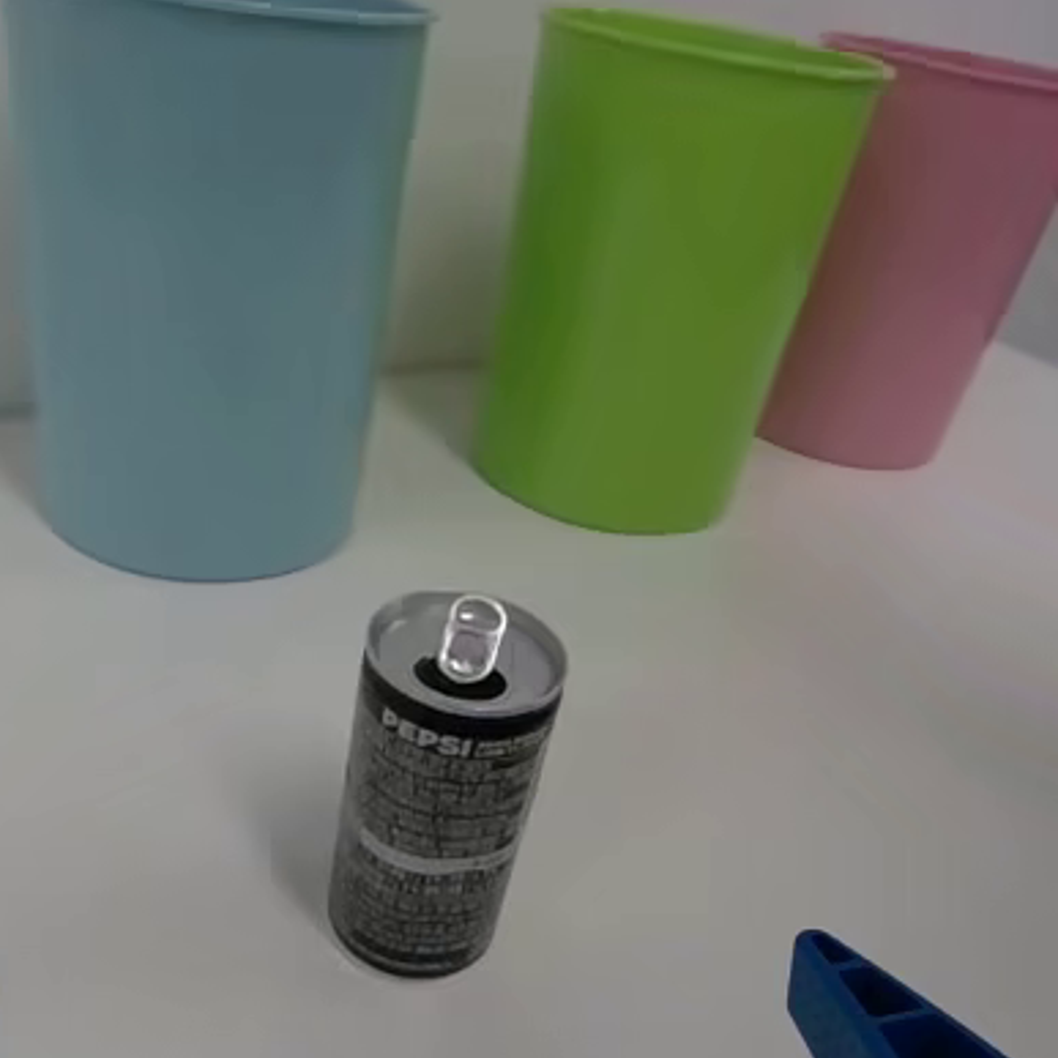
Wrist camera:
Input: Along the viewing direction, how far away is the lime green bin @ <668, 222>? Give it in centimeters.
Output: 47.3
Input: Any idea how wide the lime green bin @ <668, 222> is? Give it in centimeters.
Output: 14.2
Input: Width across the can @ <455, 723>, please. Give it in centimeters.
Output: 4.9
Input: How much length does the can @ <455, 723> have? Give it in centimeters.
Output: 10.9
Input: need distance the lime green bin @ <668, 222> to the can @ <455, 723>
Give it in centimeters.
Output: 32.1
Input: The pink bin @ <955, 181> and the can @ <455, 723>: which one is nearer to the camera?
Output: can
